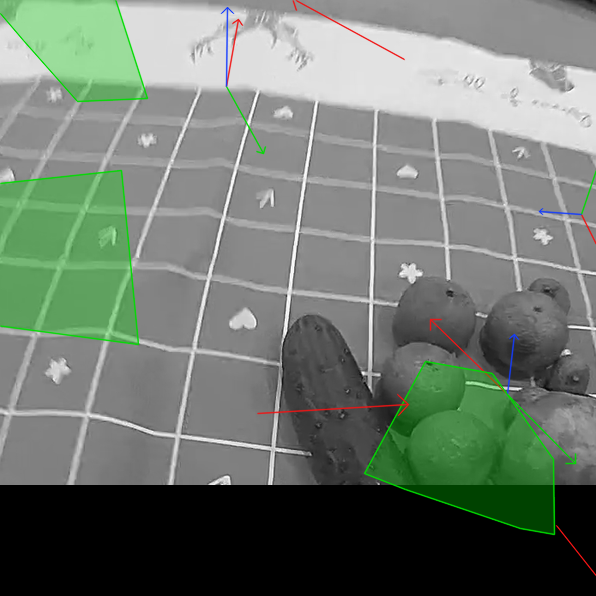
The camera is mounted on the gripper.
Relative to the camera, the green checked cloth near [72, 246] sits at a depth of 38.2 cm.
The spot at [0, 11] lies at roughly 59.6 cm from the camera.
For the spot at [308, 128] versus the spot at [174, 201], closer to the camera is the spot at [174, 201].
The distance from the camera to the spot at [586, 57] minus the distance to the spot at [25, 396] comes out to 33.2 cm.
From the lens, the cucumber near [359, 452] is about 26.8 cm away.
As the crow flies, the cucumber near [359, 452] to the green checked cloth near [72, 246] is 22.2 cm.
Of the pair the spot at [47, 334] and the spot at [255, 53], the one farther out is the spot at [255, 53].
